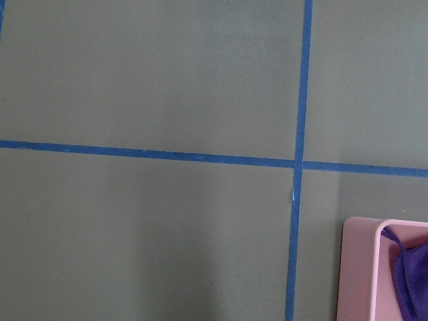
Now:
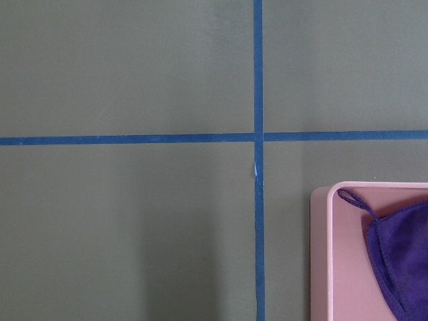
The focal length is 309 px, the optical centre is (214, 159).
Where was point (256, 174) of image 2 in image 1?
[293, 199]
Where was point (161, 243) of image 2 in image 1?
[198, 258]
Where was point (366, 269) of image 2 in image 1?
[389, 296]
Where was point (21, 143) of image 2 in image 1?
[66, 150]
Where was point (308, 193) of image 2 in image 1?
[341, 221]
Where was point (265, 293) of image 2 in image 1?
[293, 313]
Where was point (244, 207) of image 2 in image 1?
[280, 229]
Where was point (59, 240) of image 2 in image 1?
[98, 248]
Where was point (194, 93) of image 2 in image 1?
[240, 118]
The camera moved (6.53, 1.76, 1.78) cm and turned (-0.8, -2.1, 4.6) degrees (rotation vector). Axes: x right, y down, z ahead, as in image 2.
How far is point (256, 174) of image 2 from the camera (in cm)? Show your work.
Same point in image 1: (293, 199)
Lens distortion: small
Corrected for the turn = (293, 199) rotated by (0.8, 2.1, -4.6) degrees = (308, 188)
Disparity in x = 308 - 256 = 52 px
Pixels from centre = 308 - 214 = 94 px
Depth = (focal length * move right - pixels from centre * move ahead) / disparity = (309 * 6.53 - 94 * 1.78) / 52 = (2017.77 - 167.32) / 52 = 1850.45 / 52 = 35.6 cm
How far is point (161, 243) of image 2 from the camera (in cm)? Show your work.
Same point in image 1: (198, 258)
Lens distortion: small
Corrected for the turn = (198, 258) rotated by (0.8, 2.1, -4.6) degrees = (217, 254)
Disparity in x = 217 - 161 = 56 px
Pixels from centre = 217 - 214 = 3 px
Depth = (focal length * move right - pixels from centre * move ahead) / disparity = (309 * 6.53 - 3 * 1.78) / 56 = (2017.77 - 5.34) / 56 = 2012.43 / 56 = 35.9 cm
